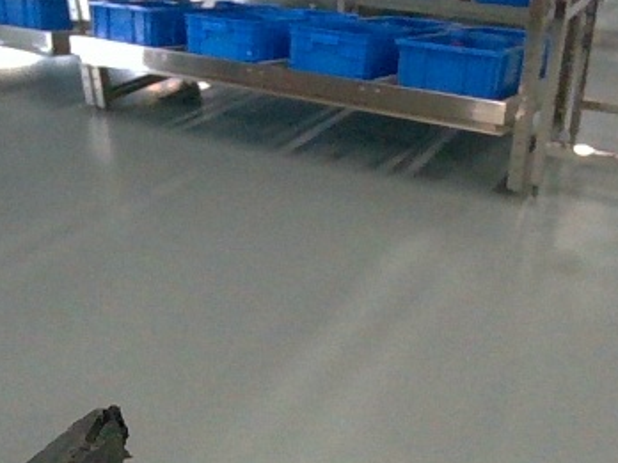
What's the z-distance of the spot at (150, 41) from the camera?
2.87 meters.
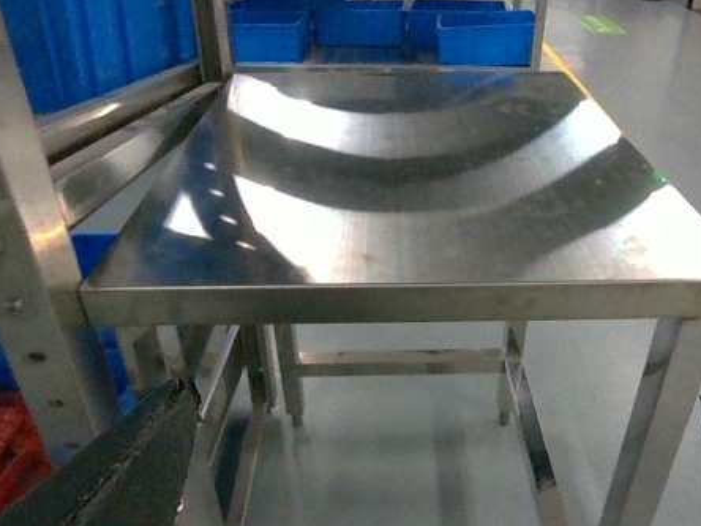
What's the z-distance of the steel table near (409, 199) from the camera?
0.64 meters.
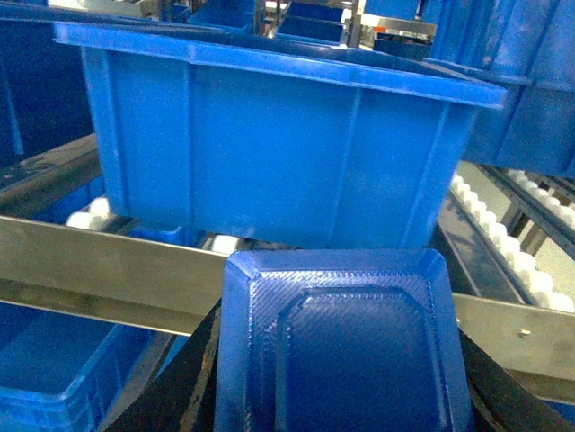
What's the z-distance of the blue bin near (270, 153) from the camera?
0.30 meters.
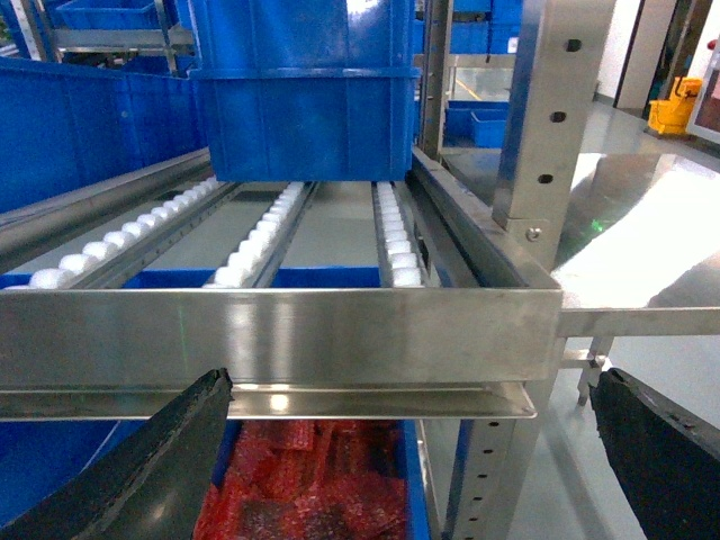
What's the z-distance of the spot at (505, 397) from the camera?
0.31 meters.
